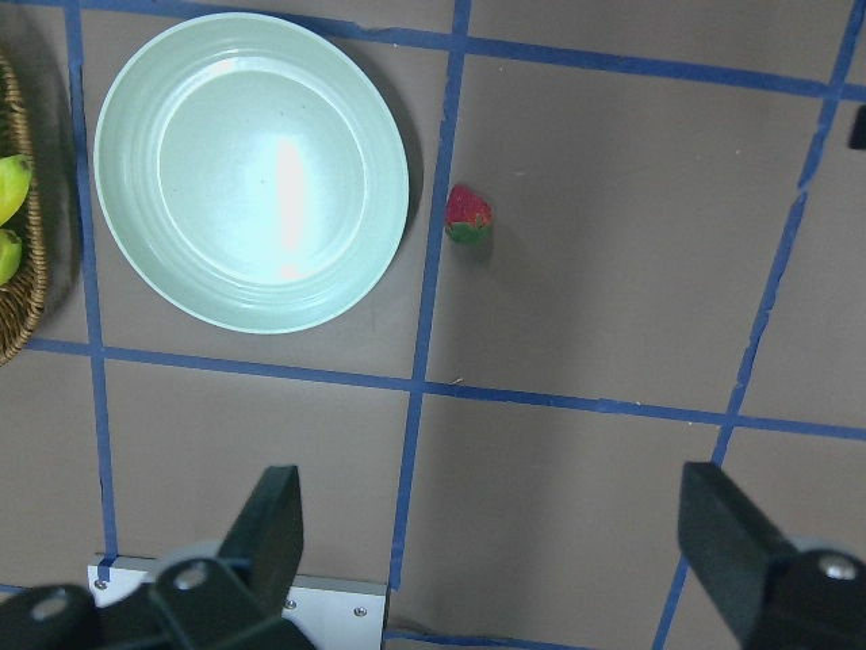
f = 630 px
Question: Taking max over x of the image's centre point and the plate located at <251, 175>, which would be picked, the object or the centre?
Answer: the centre

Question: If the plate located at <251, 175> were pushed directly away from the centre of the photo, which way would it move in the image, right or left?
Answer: left

